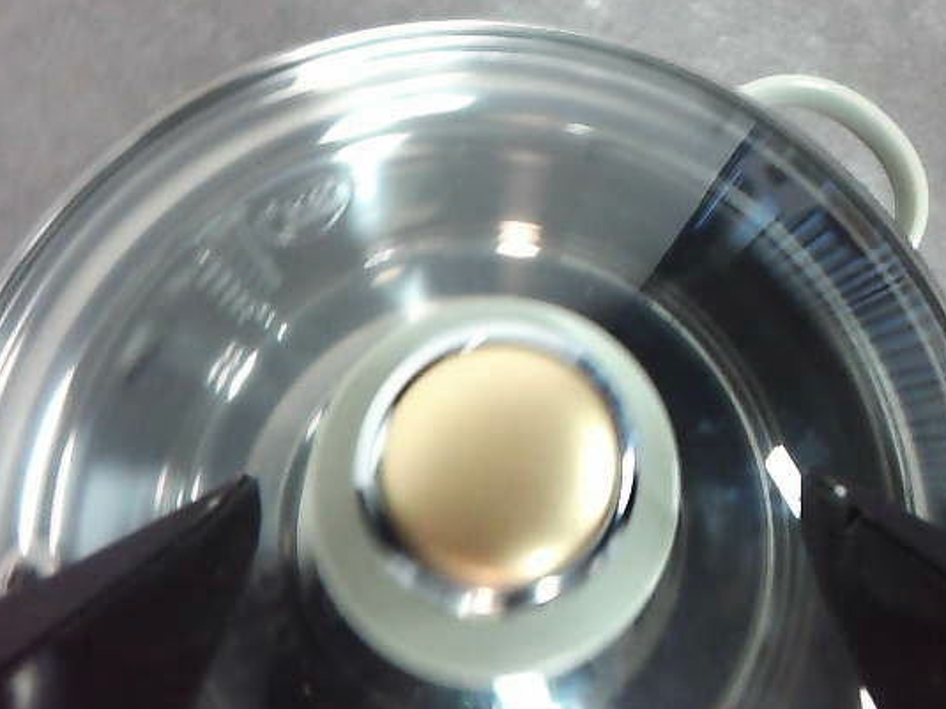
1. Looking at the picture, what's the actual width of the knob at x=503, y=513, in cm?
3.9 centimeters
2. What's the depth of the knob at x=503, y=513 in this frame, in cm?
12.5 centimeters
